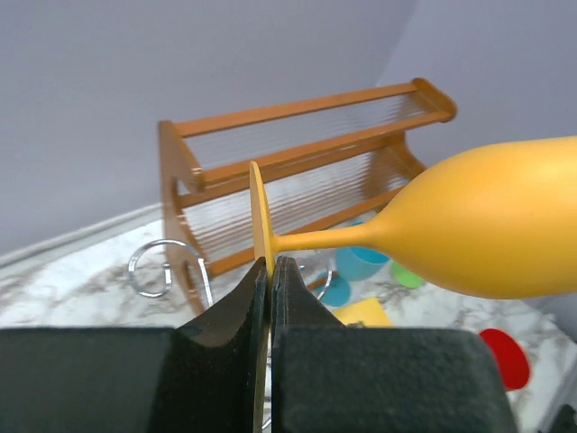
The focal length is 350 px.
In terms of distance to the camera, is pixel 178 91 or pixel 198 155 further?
pixel 178 91

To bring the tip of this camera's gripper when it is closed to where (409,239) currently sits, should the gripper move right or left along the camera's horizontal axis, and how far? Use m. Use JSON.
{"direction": "right", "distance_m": 0.061}

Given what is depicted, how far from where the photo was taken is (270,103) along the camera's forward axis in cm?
72.6

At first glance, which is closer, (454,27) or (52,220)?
(52,220)

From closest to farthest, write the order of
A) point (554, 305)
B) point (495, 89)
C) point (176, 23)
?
point (176, 23) → point (495, 89) → point (554, 305)

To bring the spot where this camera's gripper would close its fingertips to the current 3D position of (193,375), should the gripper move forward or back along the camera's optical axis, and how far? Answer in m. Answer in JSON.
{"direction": "back", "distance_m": 0.108}

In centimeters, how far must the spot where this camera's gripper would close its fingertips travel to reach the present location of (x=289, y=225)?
60.4

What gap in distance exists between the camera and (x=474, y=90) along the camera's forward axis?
753 mm

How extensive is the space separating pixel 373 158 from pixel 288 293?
0.74 m

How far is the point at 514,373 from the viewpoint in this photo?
487 millimetres

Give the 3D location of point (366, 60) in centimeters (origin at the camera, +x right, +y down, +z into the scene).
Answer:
(17.7, -37.9, 83.2)

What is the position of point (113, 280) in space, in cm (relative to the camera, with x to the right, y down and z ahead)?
(-30.1, 10.1, 59.2)

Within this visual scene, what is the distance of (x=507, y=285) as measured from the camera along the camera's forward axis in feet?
0.50

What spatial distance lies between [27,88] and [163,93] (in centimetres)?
17.8

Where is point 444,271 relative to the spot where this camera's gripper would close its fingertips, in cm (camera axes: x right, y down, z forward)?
(7.6, 0.4, 0.9)

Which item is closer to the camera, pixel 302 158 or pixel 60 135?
pixel 302 158

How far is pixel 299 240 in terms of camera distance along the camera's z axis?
16.2 cm

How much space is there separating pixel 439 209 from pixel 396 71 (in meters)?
0.84

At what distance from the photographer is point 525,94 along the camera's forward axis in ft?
2.25

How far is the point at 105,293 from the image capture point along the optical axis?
1.887 feet

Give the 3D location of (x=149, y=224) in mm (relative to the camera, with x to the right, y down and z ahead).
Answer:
(-275, 6, 680)

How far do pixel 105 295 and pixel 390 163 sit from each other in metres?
0.61

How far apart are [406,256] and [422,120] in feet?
1.57

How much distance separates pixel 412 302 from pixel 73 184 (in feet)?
2.13

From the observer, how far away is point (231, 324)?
7.9 centimetres

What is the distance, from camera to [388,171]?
0.78 m

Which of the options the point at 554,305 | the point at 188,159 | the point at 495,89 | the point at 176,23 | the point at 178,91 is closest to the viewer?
the point at 188,159
